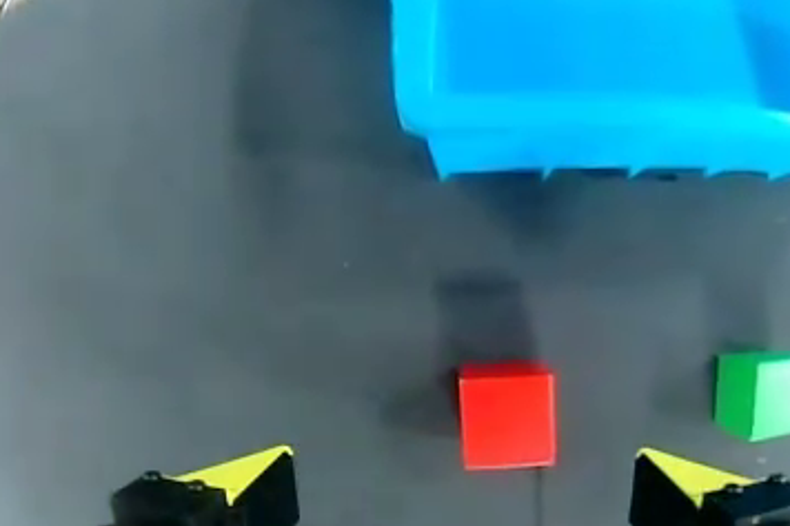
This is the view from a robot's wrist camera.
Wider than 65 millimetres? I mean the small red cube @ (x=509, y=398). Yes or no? no
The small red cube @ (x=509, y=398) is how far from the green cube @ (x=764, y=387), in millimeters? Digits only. 92
